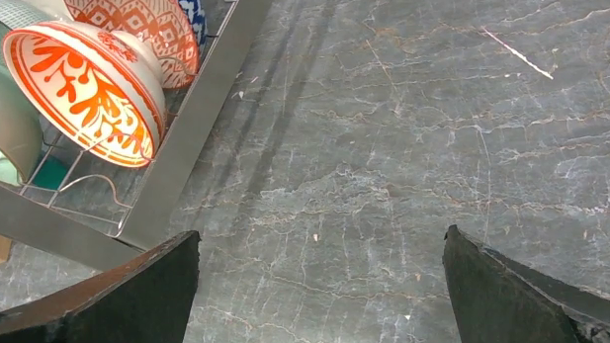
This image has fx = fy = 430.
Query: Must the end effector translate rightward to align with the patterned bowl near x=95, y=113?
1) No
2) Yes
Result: 1
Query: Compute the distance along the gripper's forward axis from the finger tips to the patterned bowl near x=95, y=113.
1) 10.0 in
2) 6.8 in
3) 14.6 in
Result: 2
